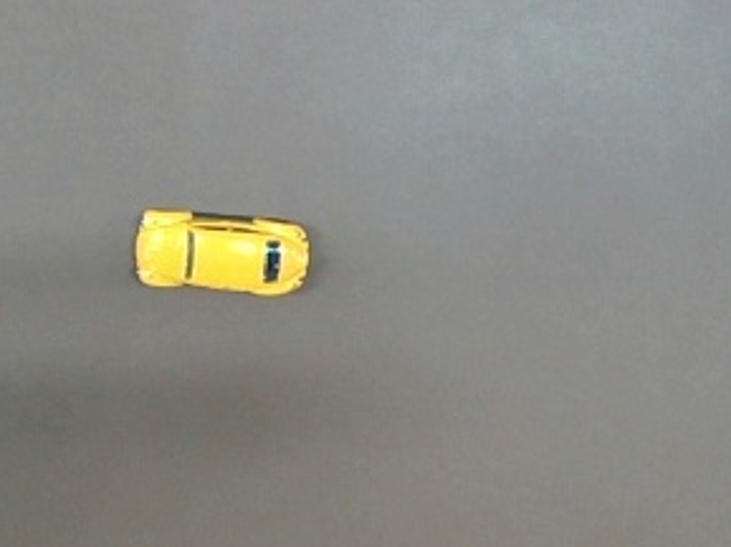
Query: Width of the yellow beetle car please. I need it in millimeters. Leave out the unit.
Result: 44
Query: Longest side of the yellow beetle car — how long in millimeters? Leave out the unit.
Result: 104
